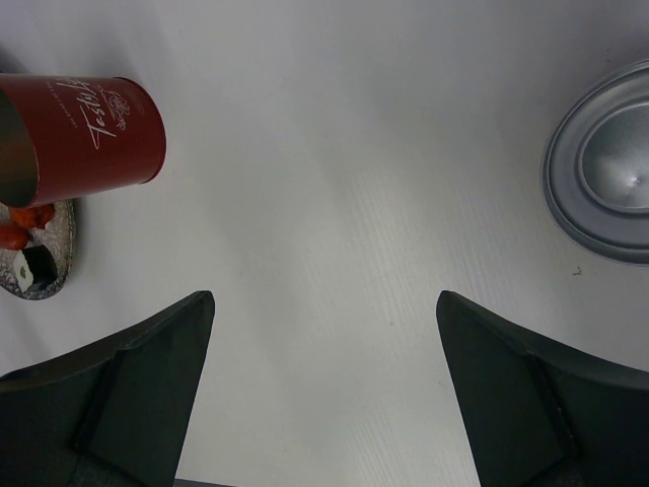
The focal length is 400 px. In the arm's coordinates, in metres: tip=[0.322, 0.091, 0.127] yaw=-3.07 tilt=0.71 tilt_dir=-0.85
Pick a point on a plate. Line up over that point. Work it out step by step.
Plate: at (57, 237)
Where the gripper would land: (411, 225)
Error right in the picture: about -0.374 m
Error up in the picture: about -0.052 m
Picture right, in the arm's axes = (cos(yaw), sin(yaw)) = (cos(-3.07), sin(-3.07)) = (-0.997, -0.072)
Picture up, in the arm's axes = (-sin(yaw), cos(yaw)) = (0.072, -0.997)
Move = error right * picture right + error up * picture up = -0.374 * (-0.997, -0.072) + (-0.052) * (0.072, -0.997) = (0.369, 0.079) m
Target = tip + move = (0.322, 0.091) + (0.369, 0.079) = (0.691, 0.170) m
Distance to move = sqrt(0.369^2 + 0.079^2) = 0.377 m
Lined up to begin with (within 0.02 m)? 0.377 >= 0.02, so no
